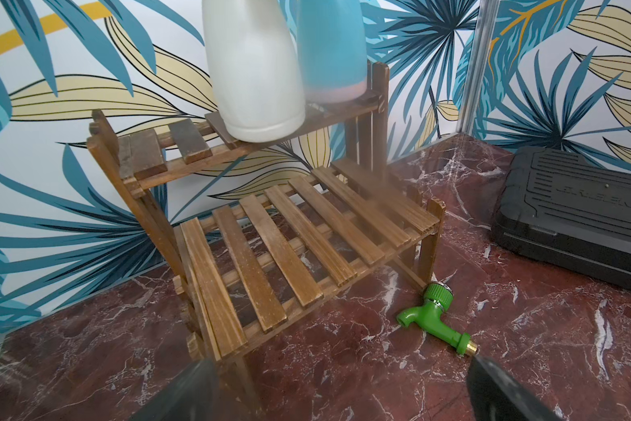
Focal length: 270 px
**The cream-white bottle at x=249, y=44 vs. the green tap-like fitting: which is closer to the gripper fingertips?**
The cream-white bottle

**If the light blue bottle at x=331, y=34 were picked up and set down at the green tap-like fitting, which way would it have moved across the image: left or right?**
Right

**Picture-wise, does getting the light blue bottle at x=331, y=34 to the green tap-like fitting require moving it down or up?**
Down

